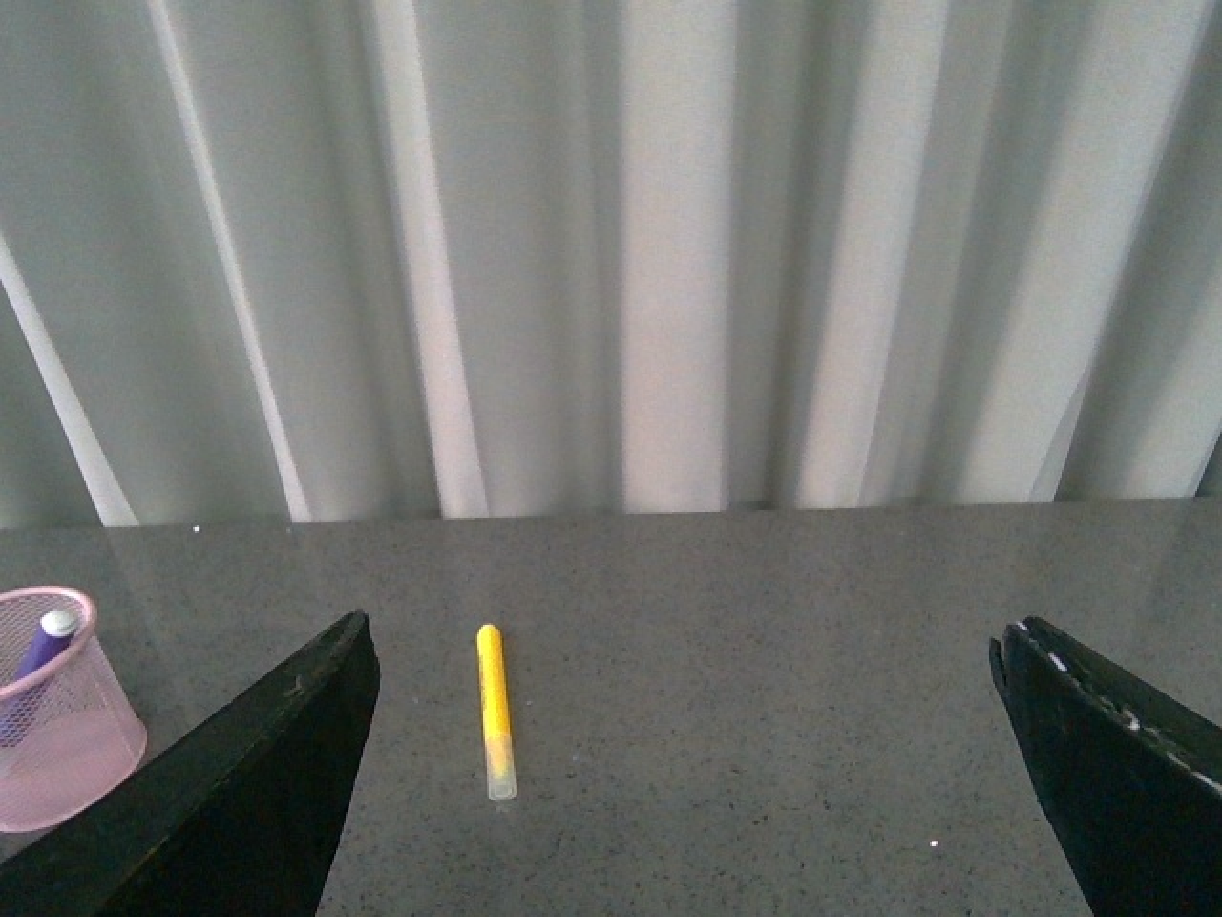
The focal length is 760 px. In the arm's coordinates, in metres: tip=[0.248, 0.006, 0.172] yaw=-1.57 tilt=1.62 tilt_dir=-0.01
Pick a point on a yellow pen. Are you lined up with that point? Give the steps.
Yellow pen: at (493, 698)
Going straight down, the gripper lands: below the image
Offset right in the image ≈ -0.088 m
Offset up in the image ≈ 0.272 m
Image right, in the arm's axes = (cos(yaw), sin(yaw)) = (cos(-1.57), sin(-1.57)) = (0.001, -1.000)
Image up, in the arm's axes = (-sin(yaw), cos(yaw)) = (1.000, 0.001)
Move = offset right × image right + offset up × image up = -0.088 × (0.001, -1.000) + 0.272 × (1.000, 0.001) = (0.272, 0.088) m
New position = tip + move = (0.248, 0.006) + (0.272, 0.088) = (0.520, 0.094) m
Length of the move = √(0.272² + 0.088²) = 0.286 m
Lined up (within 0.02 m)? 0.286 ≥ 0.02, so no
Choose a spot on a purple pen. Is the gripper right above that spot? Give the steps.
Purple pen: at (58, 625)
Going straight down, the gripper lands: below the image
Offset right in the image ≈ -0.309 m
Offset up in the image ≈ 0.240 m
Image right, in the arm's axes = (cos(yaw), sin(yaw)) = (cos(-1.57), sin(-1.57)) = (0.001, -1.000)
Image up, in the arm's axes = (-sin(yaw), cos(yaw)) = (1.000, 0.001)
Move = offset right × image right + offset up × image up = -0.309 × (0.001, -1.000) + 0.240 × (1.000, 0.001) = (0.240, 0.309) m
New position = tip + move = (0.248, 0.006) + (0.240, 0.309) = (0.488, 0.315) m
Length of the move = √(0.240² + 0.309²) = 0.391 m
Lined up (within 0.02 m)? 0.391 ≥ 0.02, so no
